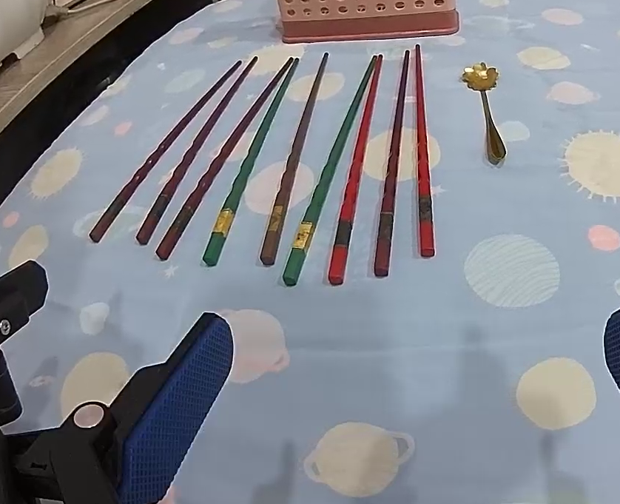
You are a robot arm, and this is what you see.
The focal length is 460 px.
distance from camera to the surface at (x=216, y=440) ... 20.0 cm
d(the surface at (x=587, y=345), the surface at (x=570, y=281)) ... 3.7 cm
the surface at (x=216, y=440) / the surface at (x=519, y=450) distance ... 13.2 cm
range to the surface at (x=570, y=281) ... 20.3 cm
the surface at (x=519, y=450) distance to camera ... 16.2 cm
